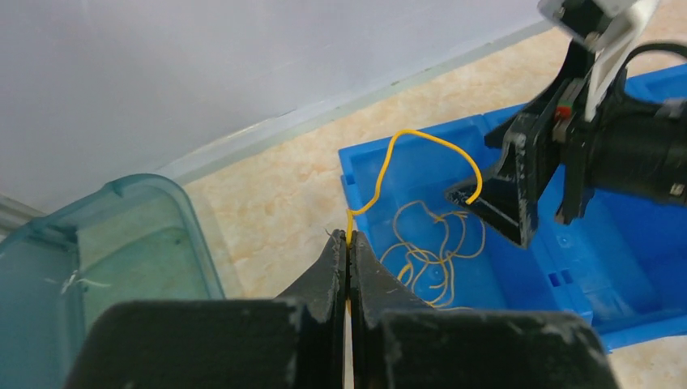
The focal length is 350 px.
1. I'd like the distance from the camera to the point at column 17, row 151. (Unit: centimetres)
Roughly 39.0 centimetres.
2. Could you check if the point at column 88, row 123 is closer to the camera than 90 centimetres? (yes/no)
yes
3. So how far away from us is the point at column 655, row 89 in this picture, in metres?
Roughly 0.353 metres from the viewpoint.
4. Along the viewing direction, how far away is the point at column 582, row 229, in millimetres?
Approximately 405 millimetres.
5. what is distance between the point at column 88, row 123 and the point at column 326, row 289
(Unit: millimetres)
Around 444 millimetres.
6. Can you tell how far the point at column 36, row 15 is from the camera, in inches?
I'd estimate 11.7 inches.
